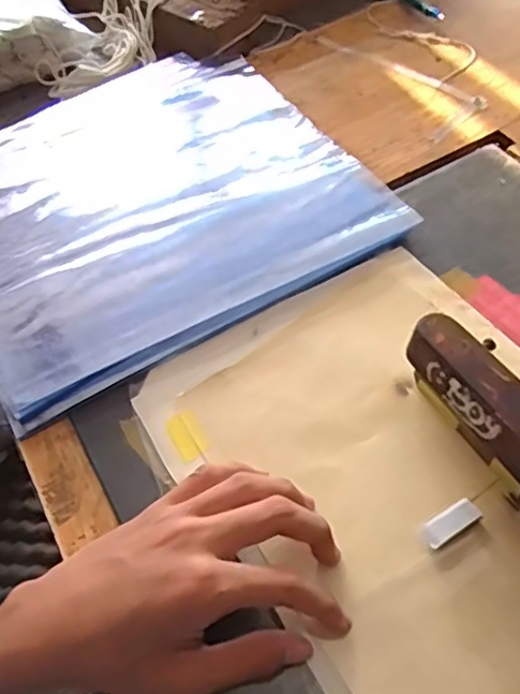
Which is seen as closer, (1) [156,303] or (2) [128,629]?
(2) [128,629]

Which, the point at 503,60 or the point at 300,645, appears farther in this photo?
the point at 503,60

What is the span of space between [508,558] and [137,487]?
200 mm

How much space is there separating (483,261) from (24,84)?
18.29 inches

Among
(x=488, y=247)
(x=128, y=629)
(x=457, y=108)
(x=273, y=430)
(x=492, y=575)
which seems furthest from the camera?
(x=457, y=108)

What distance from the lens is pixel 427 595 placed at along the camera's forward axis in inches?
13.54

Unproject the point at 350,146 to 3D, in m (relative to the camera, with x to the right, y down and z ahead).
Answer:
(0.077, -0.175, 0.543)

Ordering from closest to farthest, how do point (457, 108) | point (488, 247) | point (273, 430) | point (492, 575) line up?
point (492, 575), point (273, 430), point (488, 247), point (457, 108)

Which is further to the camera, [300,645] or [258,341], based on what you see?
[258,341]

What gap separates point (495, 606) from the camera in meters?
0.342

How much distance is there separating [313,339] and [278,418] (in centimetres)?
6.1

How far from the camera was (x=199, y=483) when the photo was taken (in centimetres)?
34.4

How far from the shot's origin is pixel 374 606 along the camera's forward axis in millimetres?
341

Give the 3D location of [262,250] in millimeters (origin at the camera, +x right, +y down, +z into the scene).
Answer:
(1, -70, 447)

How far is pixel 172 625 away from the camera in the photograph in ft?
0.965

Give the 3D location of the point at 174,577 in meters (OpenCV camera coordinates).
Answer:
(-0.041, 0.104, 0.298)

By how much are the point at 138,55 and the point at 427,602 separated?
0.551m

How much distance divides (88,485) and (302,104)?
0.397 m

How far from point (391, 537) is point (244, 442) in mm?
94

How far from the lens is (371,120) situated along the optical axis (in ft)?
1.836

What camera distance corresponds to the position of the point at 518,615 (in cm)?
34.0

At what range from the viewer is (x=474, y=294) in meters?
0.446

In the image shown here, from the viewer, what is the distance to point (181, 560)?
30.3cm
